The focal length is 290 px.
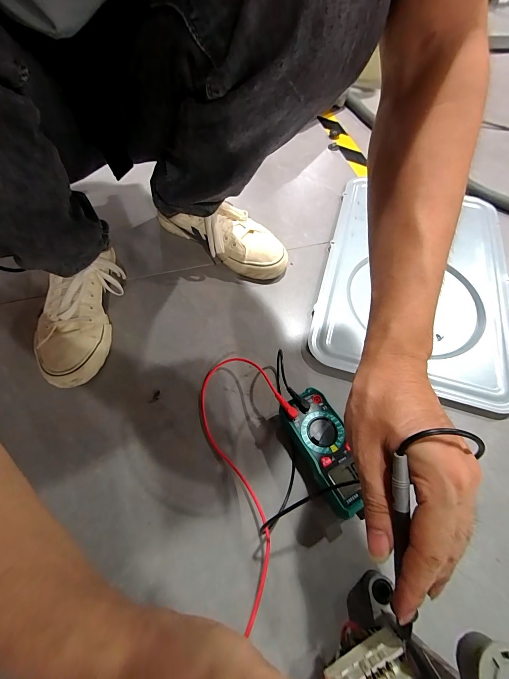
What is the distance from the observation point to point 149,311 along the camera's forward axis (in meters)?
0.477

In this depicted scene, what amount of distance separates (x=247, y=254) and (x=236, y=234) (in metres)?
0.039

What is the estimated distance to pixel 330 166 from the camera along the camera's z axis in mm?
672

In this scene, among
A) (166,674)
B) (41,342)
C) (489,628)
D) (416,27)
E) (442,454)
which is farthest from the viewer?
(41,342)

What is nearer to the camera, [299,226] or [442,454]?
[442,454]

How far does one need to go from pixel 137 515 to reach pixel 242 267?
0.377 m

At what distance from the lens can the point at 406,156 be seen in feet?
0.704

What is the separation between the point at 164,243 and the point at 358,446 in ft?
1.640

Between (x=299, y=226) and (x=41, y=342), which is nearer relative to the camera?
(x=41, y=342)

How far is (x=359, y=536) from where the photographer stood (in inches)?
12.89

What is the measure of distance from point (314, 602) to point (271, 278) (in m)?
0.428

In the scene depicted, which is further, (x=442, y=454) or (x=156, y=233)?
(x=156, y=233)

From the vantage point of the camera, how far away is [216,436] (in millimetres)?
381

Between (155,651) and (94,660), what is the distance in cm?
2.4

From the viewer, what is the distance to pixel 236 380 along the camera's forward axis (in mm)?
419

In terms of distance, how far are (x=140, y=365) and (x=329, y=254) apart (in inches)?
14.52

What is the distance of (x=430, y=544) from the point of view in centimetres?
15.6

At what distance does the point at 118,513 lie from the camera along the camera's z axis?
1.113 ft

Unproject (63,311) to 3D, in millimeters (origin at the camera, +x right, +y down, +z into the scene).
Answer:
(-260, -38, 401)

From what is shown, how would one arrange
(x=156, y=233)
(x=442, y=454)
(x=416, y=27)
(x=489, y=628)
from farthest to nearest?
1. (x=156, y=233)
2. (x=489, y=628)
3. (x=416, y=27)
4. (x=442, y=454)

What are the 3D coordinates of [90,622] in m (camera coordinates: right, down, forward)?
(-0.071, 0.122, 0.127)

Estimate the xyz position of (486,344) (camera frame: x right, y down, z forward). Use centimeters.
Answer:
(35.4, 0.7, 44.9)

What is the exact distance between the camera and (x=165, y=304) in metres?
0.482
